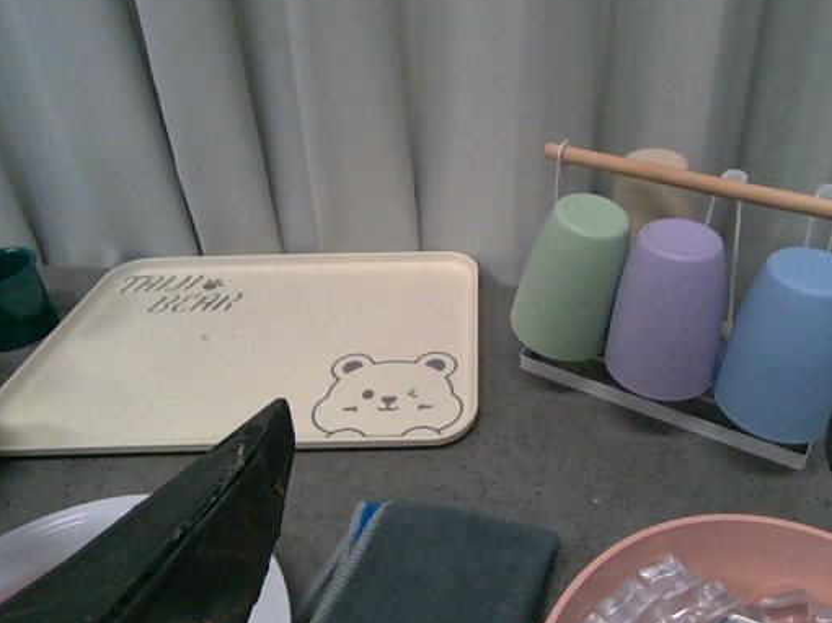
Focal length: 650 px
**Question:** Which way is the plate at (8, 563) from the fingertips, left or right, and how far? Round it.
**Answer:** 28 cm left

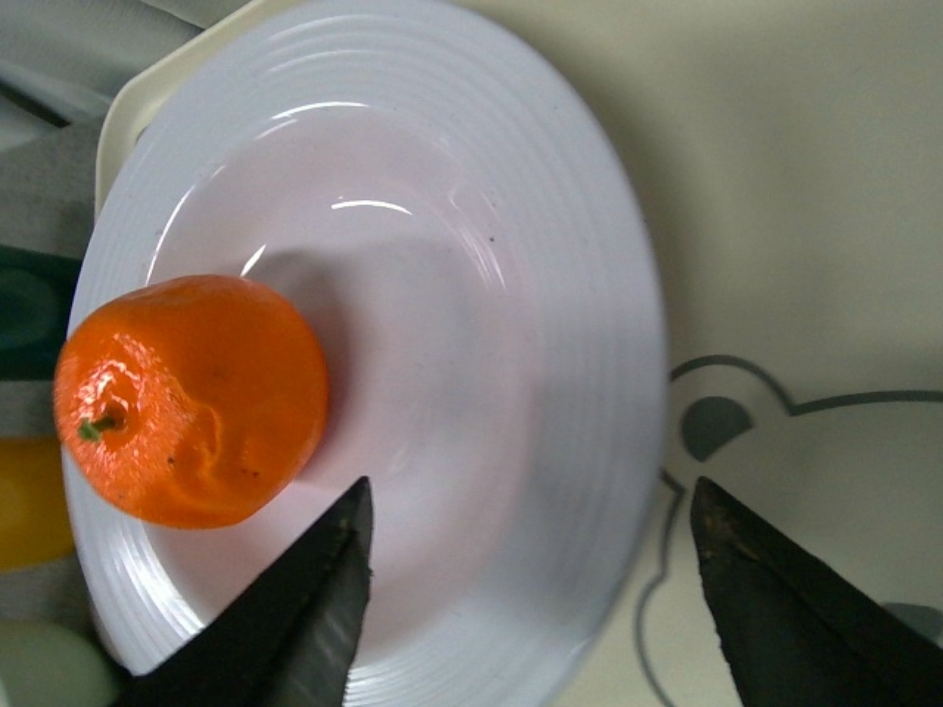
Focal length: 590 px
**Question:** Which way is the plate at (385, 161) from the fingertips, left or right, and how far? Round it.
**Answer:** 4 cm left

